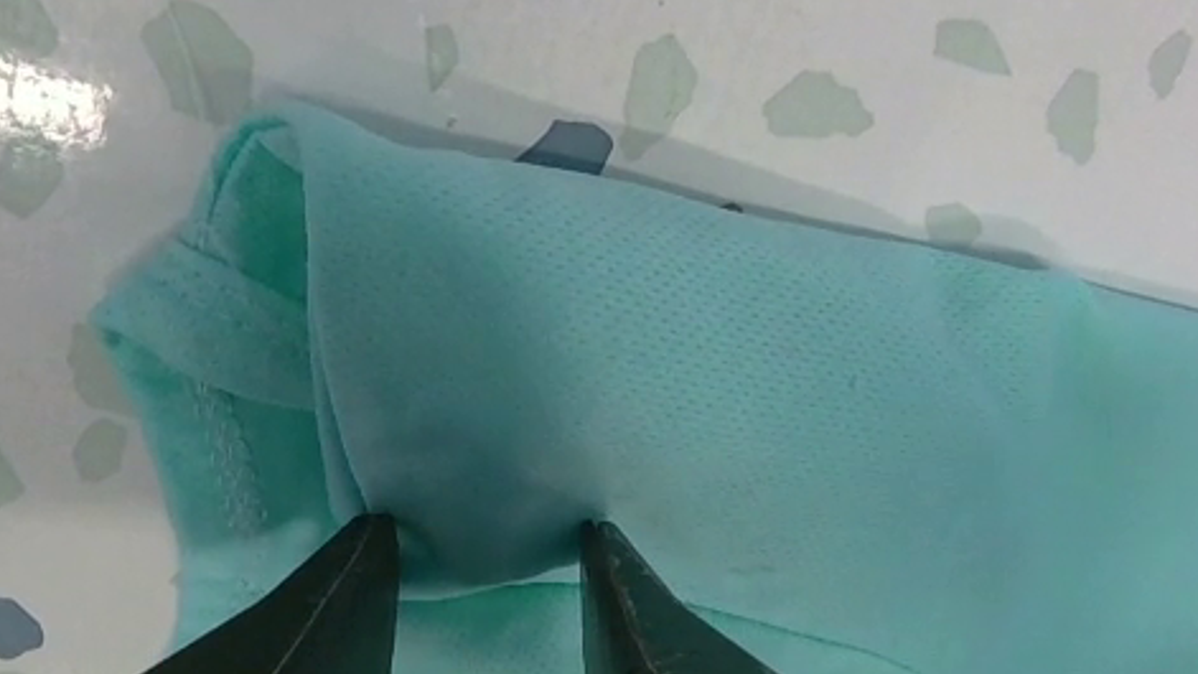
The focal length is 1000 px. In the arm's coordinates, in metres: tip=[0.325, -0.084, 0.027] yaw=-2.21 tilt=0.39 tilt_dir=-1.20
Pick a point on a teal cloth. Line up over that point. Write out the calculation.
Teal cloth: at (995, 502)
Where the gripper would land: (475, 498)
Offset right in the picture ~ 0.103 m
Offset up in the picture ~ -0.021 m
Picture right, in the arm's axes = (cos(yaw), sin(yaw)) = (cos(-2.21), sin(-2.21)) = (-0.597, -0.803)
Picture up, in the arm's axes = (-sin(yaw), cos(yaw)) = (0.803, -0.597)
Move = offset right * picture right + offset up * picture up = 0.103 * (-0.597, -0.803) + (-0.021) * (0.803, -0.597) = (-0.078, -0.070) m
Target = tip + move = (0.325, -0.084) + (-0.078, -0.070) = (0.247, -0.154) m
Length of the move = sqrt((-0.078)**2 + (-0.070)**2) = 0.105 m
Lined up to begin with (within 0.02 m)? 0.105 >= 0.02, so no
